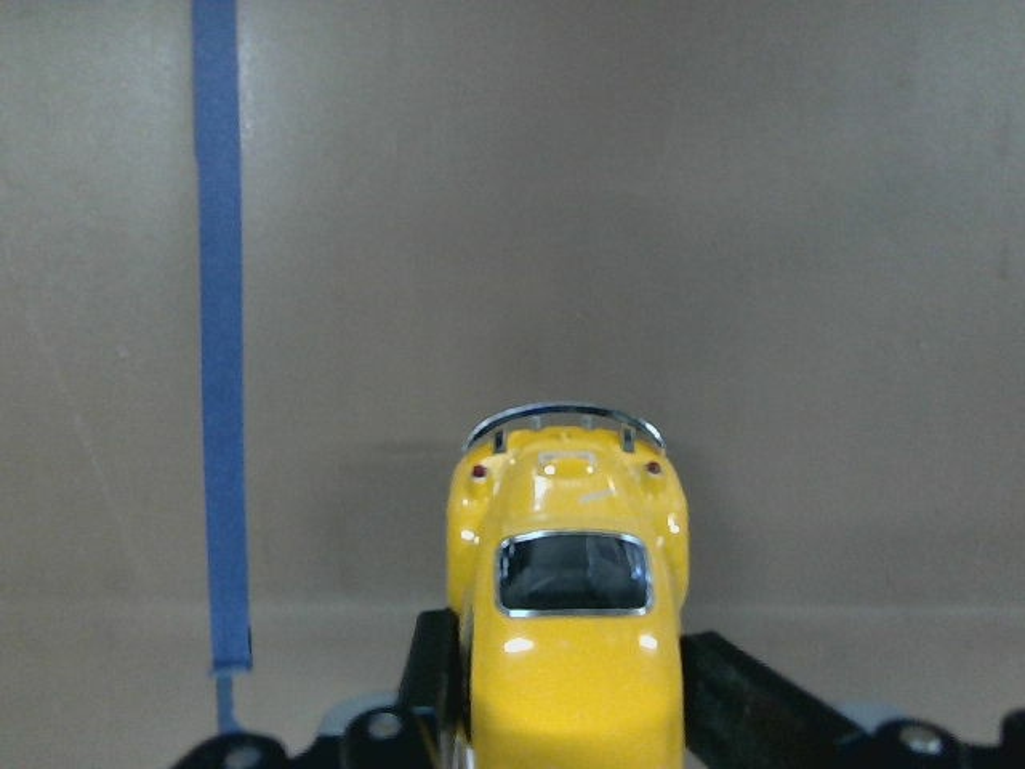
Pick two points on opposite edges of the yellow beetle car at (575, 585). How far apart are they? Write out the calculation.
Real size: about 4.8 cm
Edges: (447, 585), (686, 585)
Apparent size = 686 - 447 = 239 px
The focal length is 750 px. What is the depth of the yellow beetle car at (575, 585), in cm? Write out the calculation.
Depth = focal length * real size / apparent size = 750 * 4.8 / 239 = 15.1 cm
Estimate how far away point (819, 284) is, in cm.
19.2
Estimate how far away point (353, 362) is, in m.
0.188
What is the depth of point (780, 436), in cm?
19.6
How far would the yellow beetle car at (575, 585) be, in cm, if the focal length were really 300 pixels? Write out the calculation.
Depth = focal length * real size / apparent size = 300 * 4.8 / 239 = 6.0 cm
